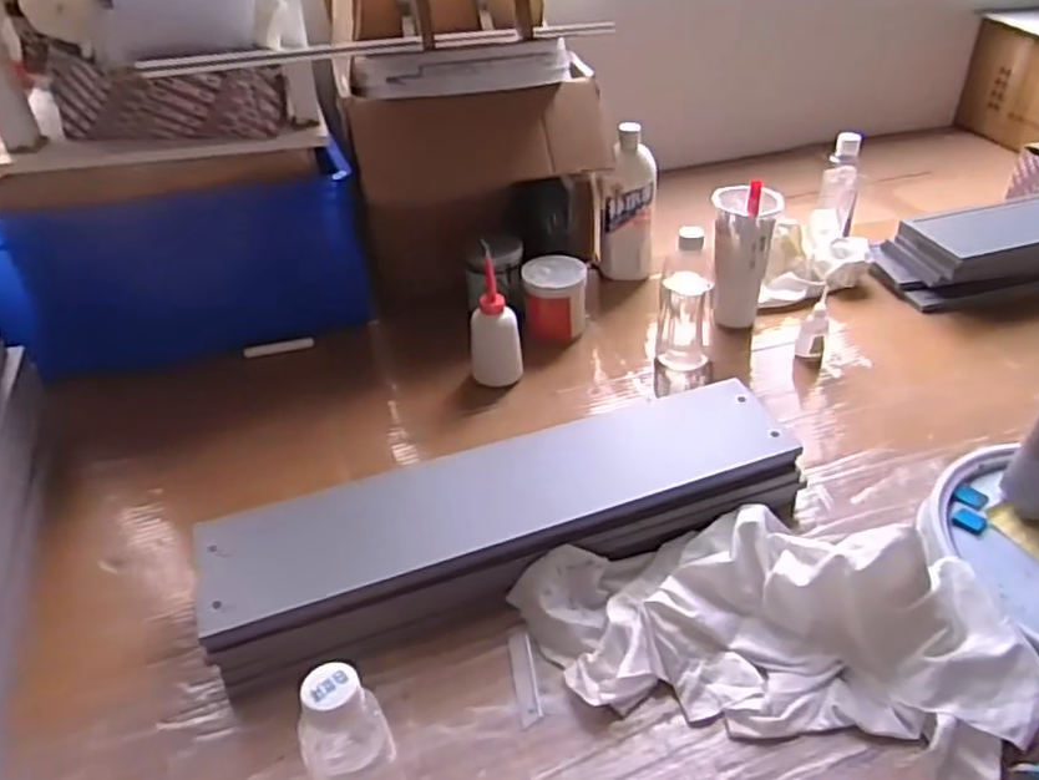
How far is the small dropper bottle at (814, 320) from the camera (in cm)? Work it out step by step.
Edge pixels: (825, 284), (804, 361)
Real size: about 10.6 cm
Size in the image = sqrt((825 - 804)^2 + (361 - 284)^2) = 80 px
Focal length: about 790 px
Distance from the camera = focal length * real size / size in the image = 790 * 10.6 / 80 = 104.7 cm
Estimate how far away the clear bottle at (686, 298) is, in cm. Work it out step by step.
Edge pixels: (689, 226), (680, 372)
Real size: about 18.6 cm
Size in the image = sqrt((689 - 680)^2 + (372 - 226)^2) = 146 px
Distance from the camera = focal length * real size / size in the image = 790 * 18.6 / 146 = 100.6 cm
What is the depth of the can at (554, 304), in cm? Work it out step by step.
Edge pixels: (554, 254), (554, 343)
Real size: about 11.9 cm
Size in the image = 343 - 254 = 89 px
Distance from the camera = focal length * real size / size in the image = 790 * 11.9 / 89 = 105.6 cm
